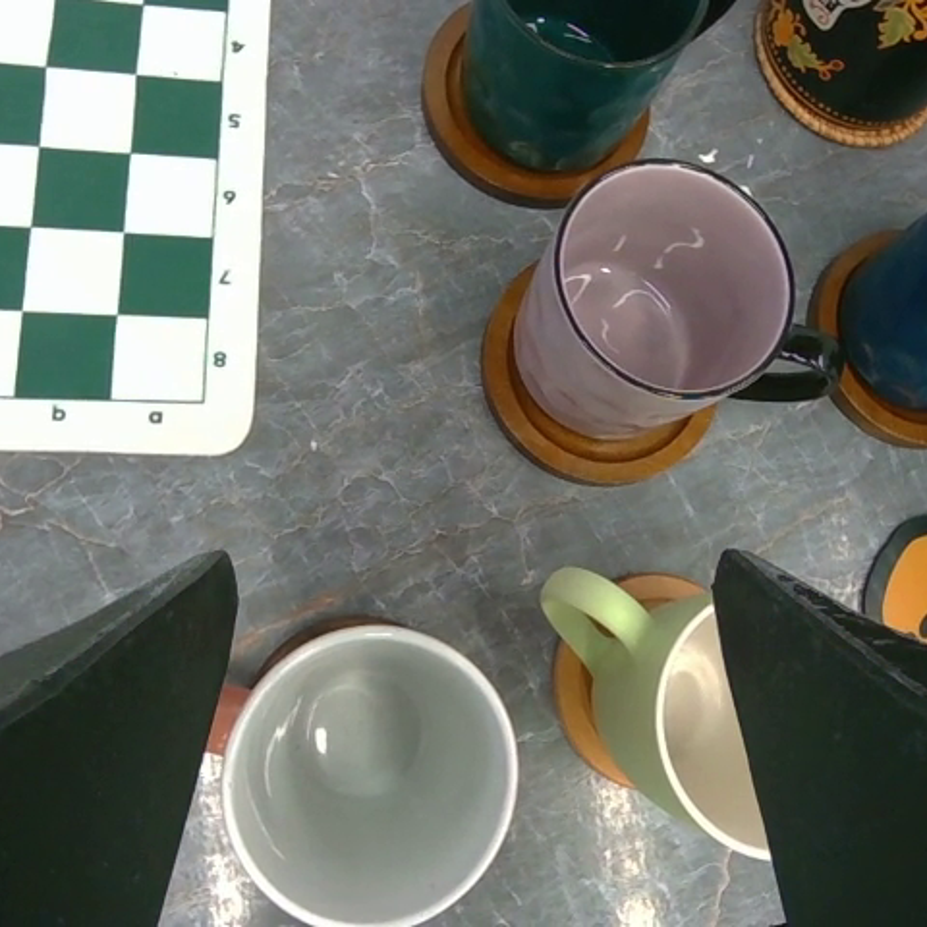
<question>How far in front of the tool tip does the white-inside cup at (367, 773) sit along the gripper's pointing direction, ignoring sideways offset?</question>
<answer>1.3 inches</answer>
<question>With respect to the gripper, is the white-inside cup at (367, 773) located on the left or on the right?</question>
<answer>Left</answer>
